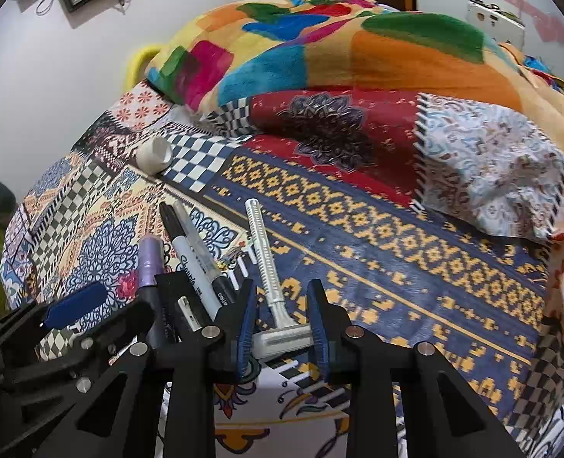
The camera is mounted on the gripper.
### For this image, is the camera closer to pixel column 227, row 333 or not, when compared with pixel column 446, row 63?
A: No
B: Yes
B

### Pixel column 99, row 201 is how far from the camera?
A: 5 inches
B: 9 inches
C: 3 inches
D: 16 inches
B

### Report the depth value at pixel column 415, row 78.
A: 4 inches
B: 6 inches
B

### Is the distance from the camera to pixel column 78, row 243 smaller than the distance from the camera to pixel column 202, row 305?
A: No
B: Yes
A

### How much distance separates the camera from pixel column 134, row 240?
A: 26 inches
B: 7 inches
C: 14 inches
B

### Determine the distance from pixel column 134, row 240 to pixel column 78, row 243.
A: 5 inches
B: 9 inches
A

